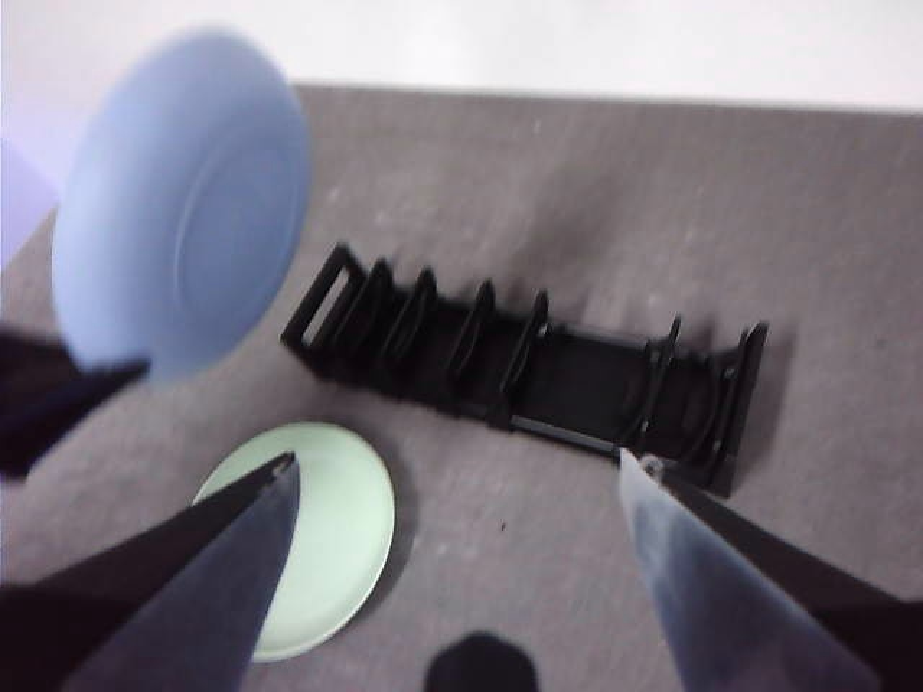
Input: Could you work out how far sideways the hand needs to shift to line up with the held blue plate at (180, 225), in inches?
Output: 5.9 inches to the left
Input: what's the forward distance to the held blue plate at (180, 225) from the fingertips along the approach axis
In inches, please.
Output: About 8.6 inches
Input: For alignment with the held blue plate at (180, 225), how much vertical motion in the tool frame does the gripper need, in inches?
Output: 0.3 inches up
